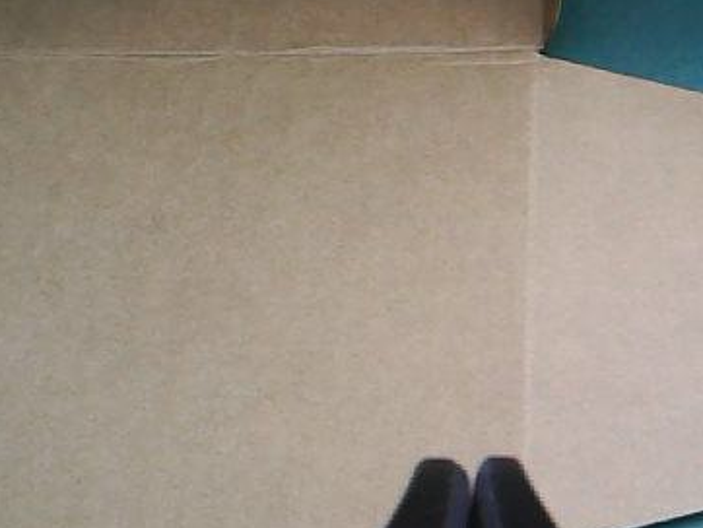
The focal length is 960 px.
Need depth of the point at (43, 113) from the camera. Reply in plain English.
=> The point at (43, 113) has a depth from the camera of 350 millimetres.
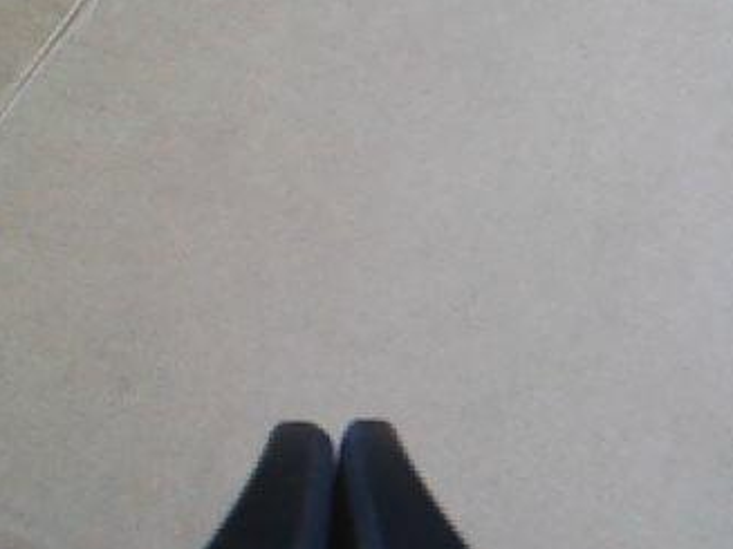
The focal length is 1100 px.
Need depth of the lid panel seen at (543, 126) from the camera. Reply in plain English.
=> The lid panel seen at (543, 126) has a depth from the camera of 304 millimetres.
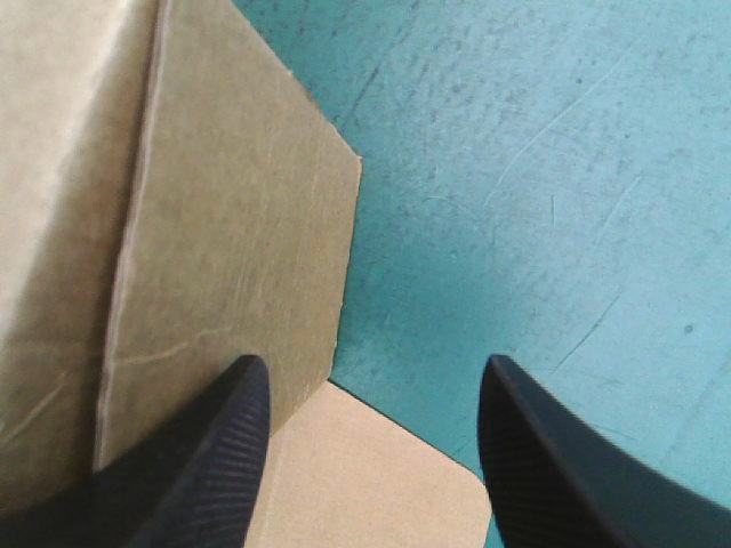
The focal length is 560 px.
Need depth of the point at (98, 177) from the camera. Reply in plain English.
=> The point at (98, 177) has a depth from the camera of 78 millimetres.
